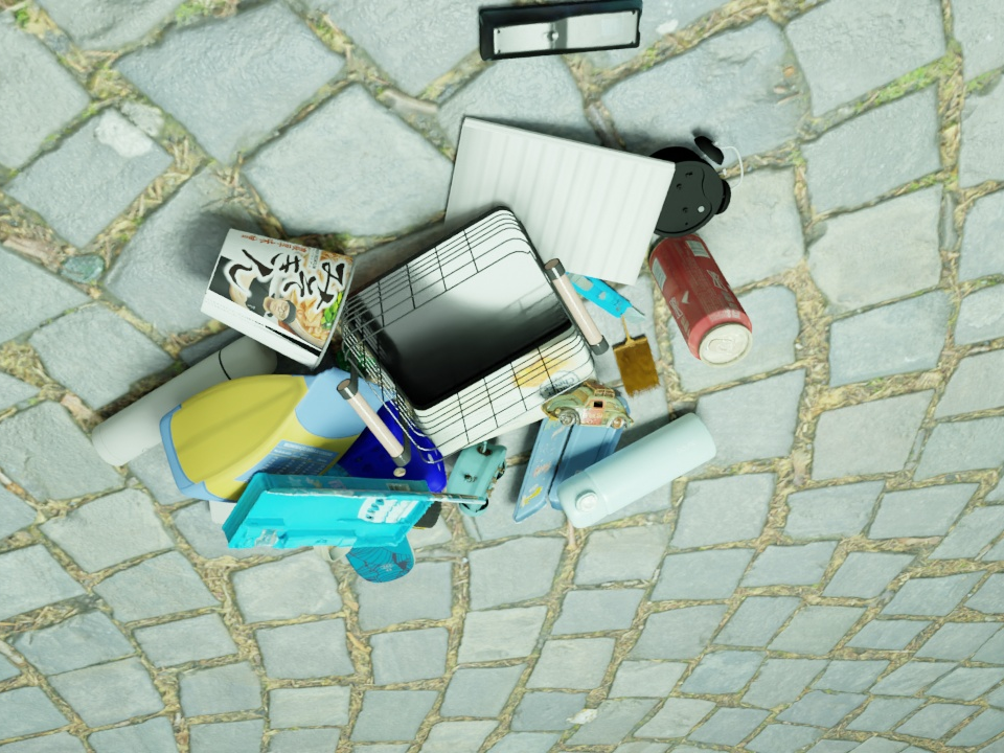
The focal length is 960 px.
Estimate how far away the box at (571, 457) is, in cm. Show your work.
Opposite edges: (552, 419), (519, 521)
Physical size across the line of sight ~ 13.8 cm
Size in the image = sqrt((552 - 519)**2 + (521 - 419)**2) = 107 px
Distance from the camera = focal length * physical size / size in the image = 960 * 13.8 / 107 = 123.8 cm
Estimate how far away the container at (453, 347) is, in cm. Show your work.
Opposite edges: (359, 373), (541, 259)
Physical size across the line of sight ~ 21.5 cm
Size in the image = sqrt((541 - 359)**2 + (373 - 259)**2) = 215 px
Distance from the camera = focal length * physical size / size in the image = 960 * 21.5 / 215 = 96.0 cm
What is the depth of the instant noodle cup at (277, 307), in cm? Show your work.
Opposite edges: (213, 268), (339, 317)
Physical size across the line of sight ~ 13.5 cm
Size in the image = sqrt((339 - 213)**2 + (317 - 268)**2) = 135 px
Distance from the camera = focal length * physical size / size in the image = 960 * 13.5 / 135 = 96.0 cm
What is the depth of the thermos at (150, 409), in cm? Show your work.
Opposite edges: (97, 453), (268, 347)
Physical size across the line of sight ~ 22.1 cm
Size in the image = sqrt((268 - 97)**2 + (453 - 347)**2) = 201 px
Distance from the camera = focal length * physical size / size in the image = 960 * 22.1 / 201 = 105.6 cm
